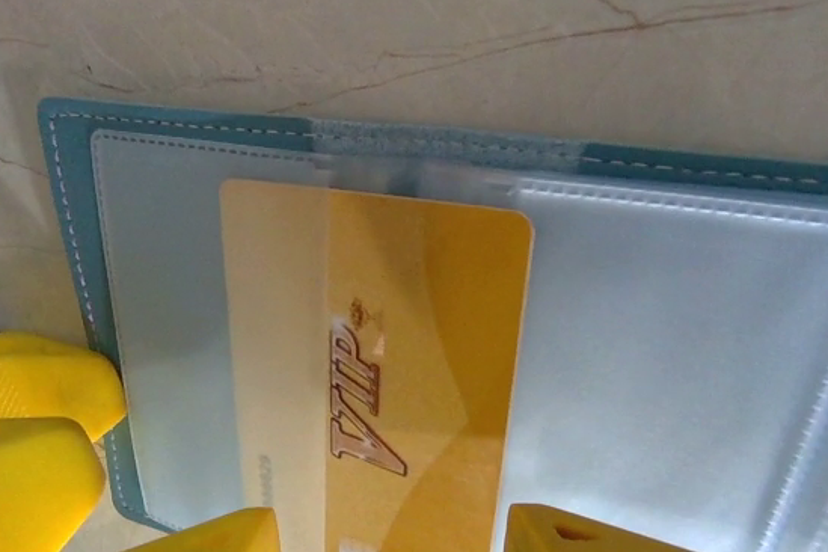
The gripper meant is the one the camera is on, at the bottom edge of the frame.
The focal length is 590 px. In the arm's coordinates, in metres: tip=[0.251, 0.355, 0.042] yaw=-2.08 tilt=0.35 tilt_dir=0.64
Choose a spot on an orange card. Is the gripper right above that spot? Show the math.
Orange card: at (403, 404)
Where the gripper would land: (419, 479)
Error right in the picture ≈ -0.004 m
Error up in the picture ≈ 0.015 m
Picture right, in the arm's axes = (cos(yaw), sin(yaw)) = (cos(-2.08), sin(-2.08)) = (-0.487, -0.873)
Picture up, in the arm's axes = (-sin(yaw), cos(yaw)) = (0.873, -0.487)
Move = error right · picture right + error up · picture up = -0.004 · (-0.487, -0.873) + 0.015 · (0.873, -0.487) = (0.015, -0.004) m
New position = tip + move = (0.251, 0.355) + (0.015, -0.004) = (0.266, 0.351) m
Length of the move = √(0.015² + (-0.004)²) = 0.016 m
Lined up (within 0.02 m)? 0.016 < 0.02, so yes
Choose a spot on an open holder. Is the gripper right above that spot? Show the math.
Open holder: at (64, 178)
Where the gripper would land: (419, 479)
Error right in the picture ≈ -0.080 m
Error up in the picture ≈ 0.053 m
Picture right, in the arm's axes = (cos(yaw), sin(yaw)) = (cos(-2.08), sin(-2.08)) = (-0.487, -0.873)
Picture up, in the arm's axes = (-sin(yaw), cos(yaw)) = (0.873, -0.487)
Move = error right · picture right + error up · picture up = -0.080 · (-0.487, -0.873) + 0.053 · (0.873, -0.487) = (0.085, 0.044) m
New position = tip + move = (0.251, 0.355) + (0.085, 0.044) = (0.336, 0.399) m
Length of the move = √(0.085² + 0.044²) = 0.096 m
Lined up (within 0.02 m)? 0.096 ≥ 0.02, so no
